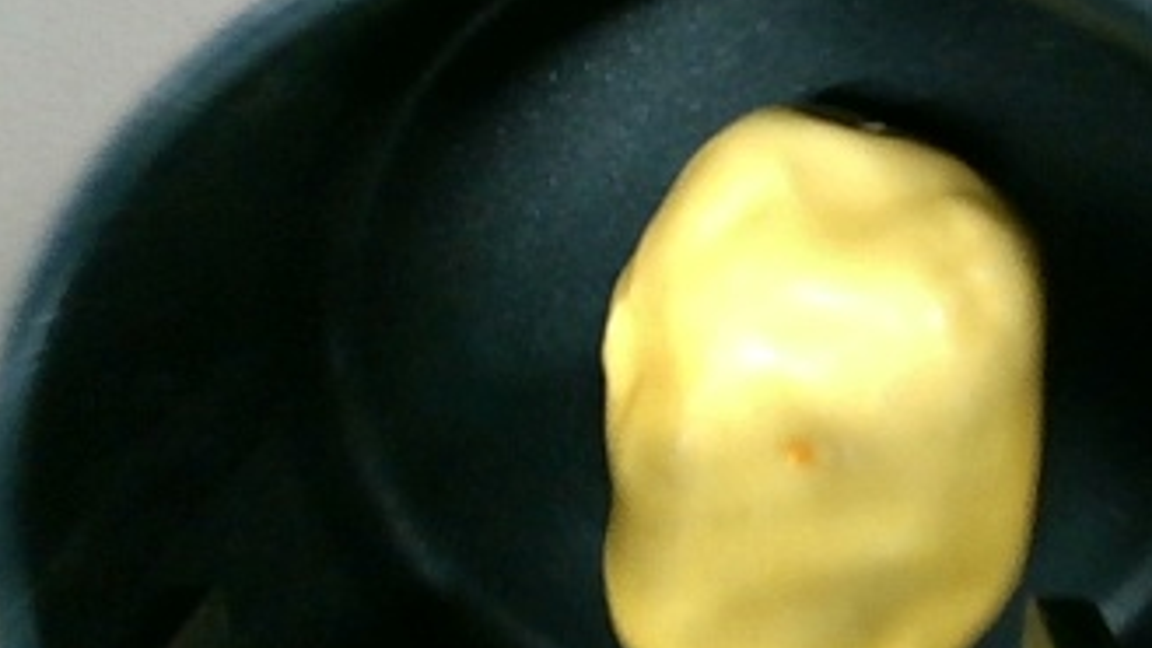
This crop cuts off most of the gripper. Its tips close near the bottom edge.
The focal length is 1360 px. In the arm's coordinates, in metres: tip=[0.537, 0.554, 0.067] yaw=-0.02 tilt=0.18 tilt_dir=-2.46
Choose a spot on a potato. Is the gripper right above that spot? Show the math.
Potato: at (824, 415)
Spot straight below the gripper: (673, 514)
Offset right in the image: about 0.022 m
Offset up in the image: about 0.016 m
Image right, in the arm's axes = (cos(yaw), sin(yaw)) = (cos(-0.02), sin(-0.02)) = (1.000, -0.020)
Image up, in the arm's axes = (-sin(yaw), cos(yaw)) = (0.020, 1.000)
Move = offset right * image right + offset up * image up = 0.022 * (1.000, -0.020) + 0.016 * (0.020, 1.000) = (0.022, 0.016) m
Goal = tip + move = (0.537, 0.554) + (0.022, 0.016) = (0.559, 0.570) m
Length of the move = sqrt(0.022^2 + 0.016^2) = 0.027 m
Lined up (within 0.02 m)? 0.027 >= 0.02, so no
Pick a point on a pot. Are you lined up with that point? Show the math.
Pot: at (474, 302)
Spot straight below the gripper: (673, 514)
Offset right in the image: about -0.039 m
Offset up in the image: about 0.016 m
Image right, in the arm's axes = (cos(yaw), sin(yaw)) = (cos(-0.02), sin(-0.02)) = (1.000, -0.020)
Image up, in the arm's axes = (-sin(yaw), cos(yaw)) = (0.020, 1.000)
Move = offset right * image right + offset up * image up = -0.039 * (1.000, -0.020) + 0.016 * (0.020, 1.000) = (-0.039, 0.017) m
Goal = tip + move = (0.537, 0.554) + (-0.039, 0.017) = (0.498, 0.571) m
Length of the move = sqrt((-0.039)^2 + 0.017^2) = 0.043 m
Lined up (within 0.02 m)? 0.043 >= 0.02, so no
